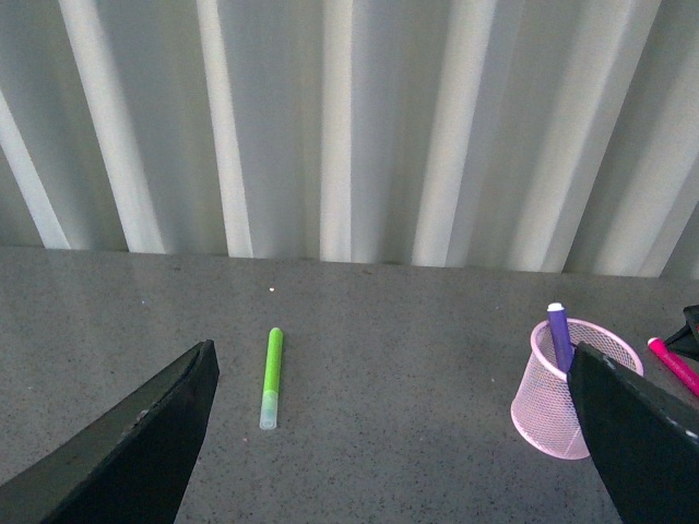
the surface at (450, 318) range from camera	571 mm
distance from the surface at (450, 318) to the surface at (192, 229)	422 mm
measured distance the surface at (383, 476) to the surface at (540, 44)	527 mm
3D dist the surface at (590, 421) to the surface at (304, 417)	363 mm
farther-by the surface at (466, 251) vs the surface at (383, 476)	308 mm
